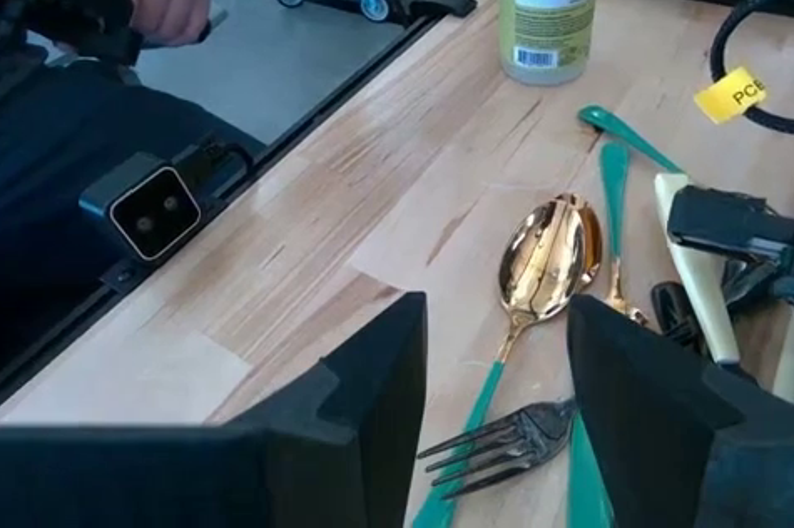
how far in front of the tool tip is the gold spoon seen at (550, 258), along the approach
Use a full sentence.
The axial distance from the jaws to the gold spoon seen at (550, 258) is 154 mm.
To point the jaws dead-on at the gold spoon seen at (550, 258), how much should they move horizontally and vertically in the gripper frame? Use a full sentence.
The sideways and vertical offset from the gripper's axis to the gold spoon seen at (550, 258) is 39 mm right and 57 mm down.
